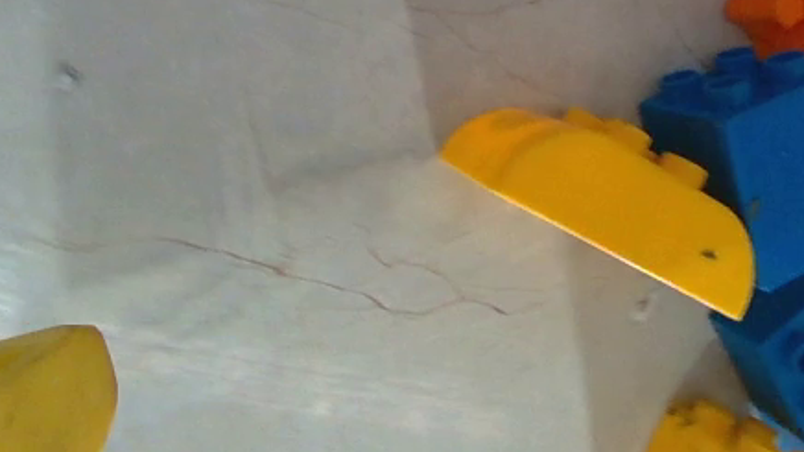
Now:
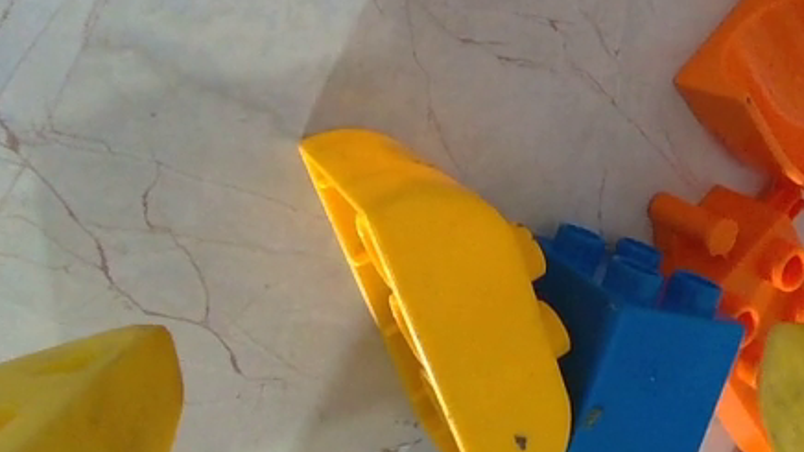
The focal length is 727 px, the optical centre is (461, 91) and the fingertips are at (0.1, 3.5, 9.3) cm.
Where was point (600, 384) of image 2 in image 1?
[744, 184]
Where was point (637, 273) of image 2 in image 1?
[724, 90]
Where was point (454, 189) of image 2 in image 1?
[546, 130]
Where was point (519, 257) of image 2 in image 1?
[620, 146]
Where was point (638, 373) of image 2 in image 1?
[770, 156]
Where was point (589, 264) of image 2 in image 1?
[693, 100]
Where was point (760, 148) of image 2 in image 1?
out of view
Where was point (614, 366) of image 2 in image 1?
[747, 164]
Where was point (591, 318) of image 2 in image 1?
[710, 141]
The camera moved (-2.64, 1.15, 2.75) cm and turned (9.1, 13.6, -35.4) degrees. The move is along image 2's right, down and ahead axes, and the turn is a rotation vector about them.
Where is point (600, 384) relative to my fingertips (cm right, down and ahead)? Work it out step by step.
Match in image 1: (744, 184)
Lens distortion: small
Corrected for the turn = (744, 184) rotated by (-9.1, -13.6, 35.4) degrees = (439, 388)
Disparity in x = 439 - 600 = -161 px
Pixels from centre = 439 - 461 = -22 px
Depth = (focal length * move right - pixels from centre * move ahead) / disparity = (727 * (-2.64) - (-22) * 2.75) / (-161) = (-1919.28 - (-60.5)) / (-161) = -1858.78 / (-161) = 11.5 cm
Right of the camera = (x - centre x) * depth / focal length = (600 - 461) * 11.5 / 727 = 2.2 cm
Down from the camera = (y - centre y) * depth / focal length = (384 - 91) * 11.5 / 727 = 4.6 cm
Offset = (right, down, depth) - fingertips = (2.2, 4.6, 11.5) - (0.1, 3.5, 9.3) = (2.1, 1.1, 2.2) cm
Between the fingers? no
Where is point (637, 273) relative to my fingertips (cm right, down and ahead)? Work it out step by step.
Match in image 1: (724, 90)
Lens distortion: small
Corrected for the turn = (724, 90) rotated by (-9.1, -13.6, 35.4) degrees = (475, 296)
Disparity in x = 475 - 637 = -162 px
Pixels from centre = 475 - 461 = 14 px
Depth = (focal length * move right - pixels from centre * move ahead) / disparity = (727 * (-2.64) - 14 * 2.75) / (-162) = (-1919.28 - 38.5) / (-162) = -1957.78 / (-162) = 12.1 cm
Right of the camera = (x - centre x) * depth / focal length = (637 - 461) * 12.1 / 727 = 2.9 cm
Down from the camera = (y - centre y) * depth / focal length = (273 - 91) * 12.1 / 727 = 3.0 cm
Offset = (right, down, depth) - fingertips = (2.9, 3.0, 12.1) - (0.1, 3.5, 9.3) = (2.8, -0.5, 2.8) cm
Between the fingers? no
